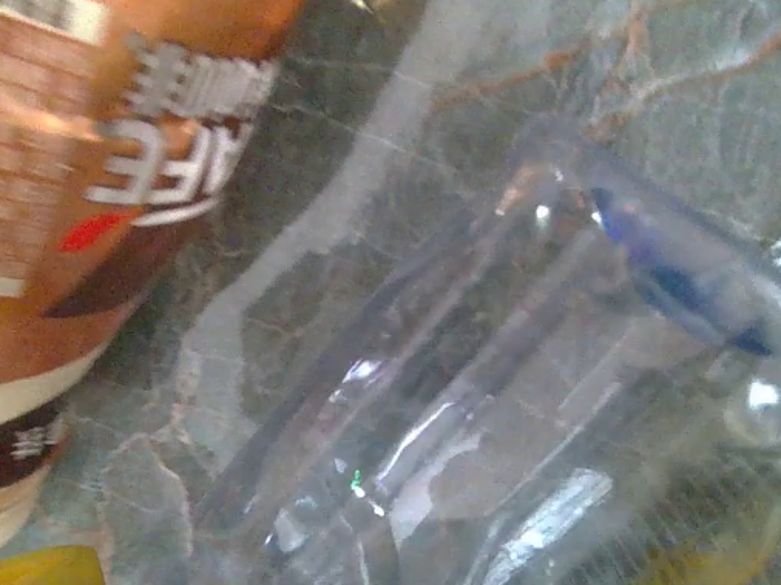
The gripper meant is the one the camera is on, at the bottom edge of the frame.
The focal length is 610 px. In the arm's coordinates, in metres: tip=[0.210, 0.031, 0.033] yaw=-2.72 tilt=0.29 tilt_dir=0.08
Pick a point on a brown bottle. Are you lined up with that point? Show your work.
Brown bottle: pixel (59, 128)
Spot straight below the gripper: (403, 493)
Gap right in the image ≈ -0.022 m
Gap up in the image ≈ 0.066 m
Image right, in the arm's axes = (cos(yaw), sin(yaw)) = (cos(-2.72), sin(-2.72)) = (-0.912, -0.409)
Image up, in the arm's axes = (-sin(yaw), cos(yaw)) = (0.409, -0.912)
Move = gap right × image right + gap up × image up = -0.022 × (-0.912, -0.409) + 0.066 × (0.409, -0.912) = (0.047, -0.051) m
Goal = tip + move = (0.210, 0.031) + (0.047, -0.051) = (0.257, -0.020) m
Distance to move = √(0.047² + (-0.051)²) = 0.069 m
Lined up (within 0.02 m)? 0.069 ≥ 0.02, so no
